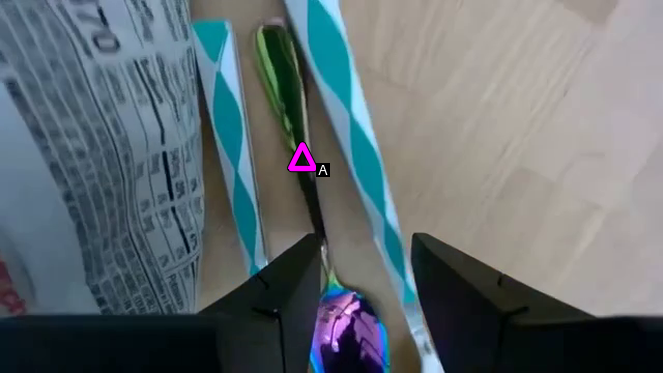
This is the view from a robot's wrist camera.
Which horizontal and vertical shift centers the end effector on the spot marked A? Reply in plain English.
Jog 2.1 centimetres left and 2.7 centimetres up.
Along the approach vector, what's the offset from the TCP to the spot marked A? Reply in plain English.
1.1 centimetres forward.
